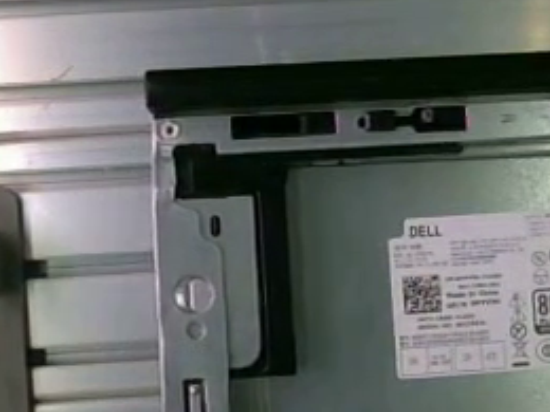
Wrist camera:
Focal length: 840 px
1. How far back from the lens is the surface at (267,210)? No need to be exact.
Around 8 inches.
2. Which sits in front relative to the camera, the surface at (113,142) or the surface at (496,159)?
The surface at (496,159).
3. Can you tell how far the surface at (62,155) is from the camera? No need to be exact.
Around 15 inches.
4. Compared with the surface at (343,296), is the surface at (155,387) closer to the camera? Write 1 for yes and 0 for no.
0
